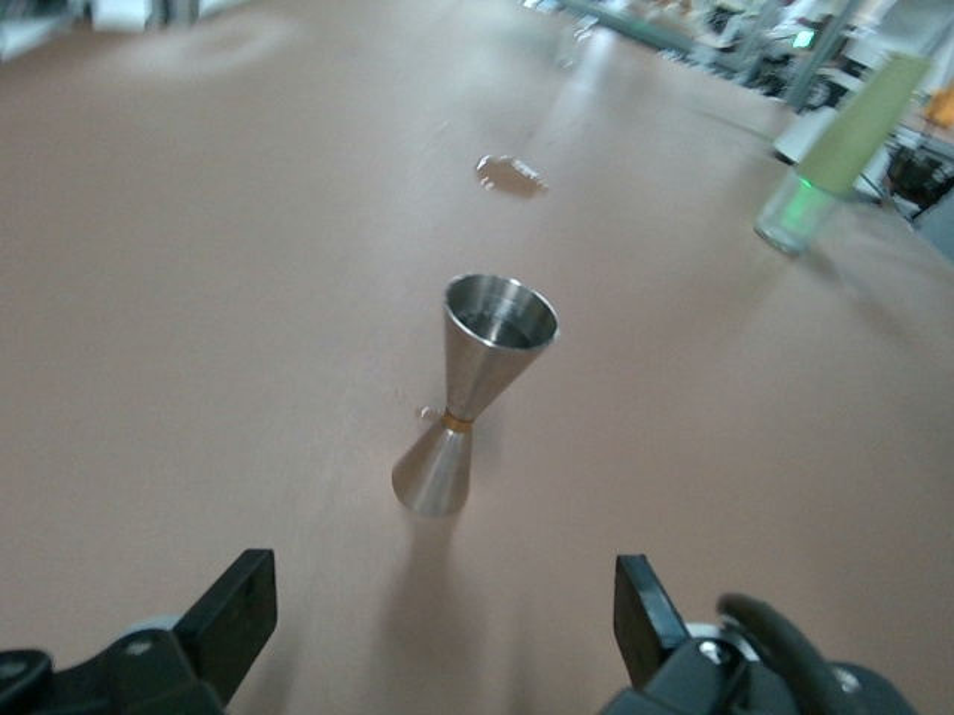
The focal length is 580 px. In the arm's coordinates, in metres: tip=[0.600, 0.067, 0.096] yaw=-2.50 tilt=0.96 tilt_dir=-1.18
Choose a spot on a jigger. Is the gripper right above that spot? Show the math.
Jigger: pixel (470, 396)
Going straight down, the gripper lands at: (378, 690)
Error right in the picture ~ 0.004 m
Error up in the picture ~ 0.067 m
Picture right, in the arm's axes = (cos(yaw), sin(yaw)) = (cos(-2.50), sin(-2.50)) = (-0.801, -0.598)
Picture up, in the arm's axes = (-sin(yaw), cos(yaw)) = (0.598, -0.801)
Move = error right * picture right + error up * picture up = 0.004 * (-0.801, -0.598) + 0.067 * (0.598, -0.801) = (0.037, -0.056) m
Goal = tip + move = (0.600, 0.067) + (0.037, -0.056) = (0.637, 0.011) m
Length of the move = sqrt(0.037**2 + (-0.056)**2) = 0.067 m
Lined up (within 0.02 m)? 0.067 >= 0.02, so no
